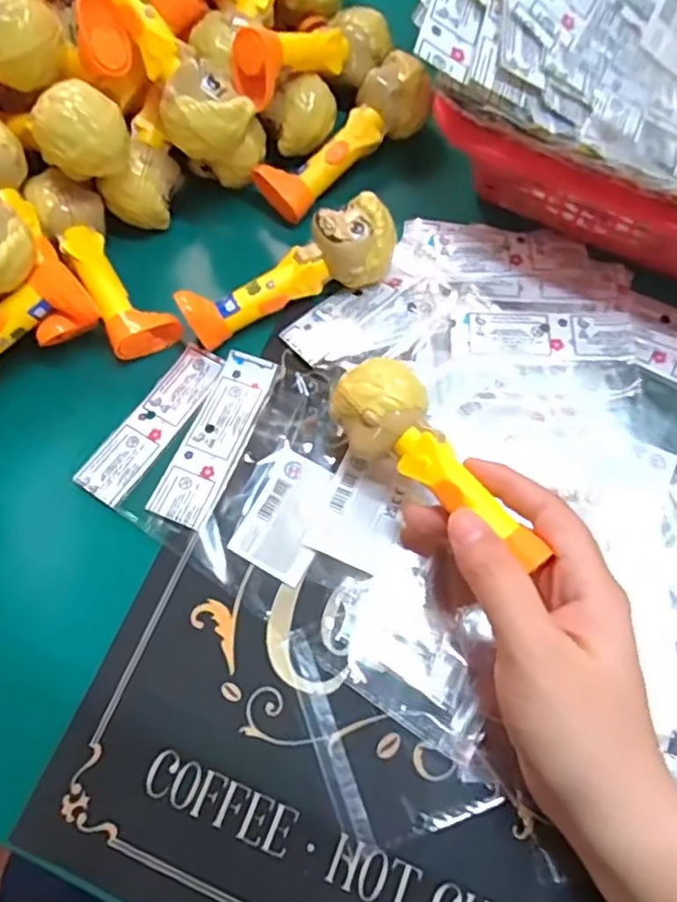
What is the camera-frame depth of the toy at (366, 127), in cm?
37.6
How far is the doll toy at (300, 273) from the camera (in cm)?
34.9
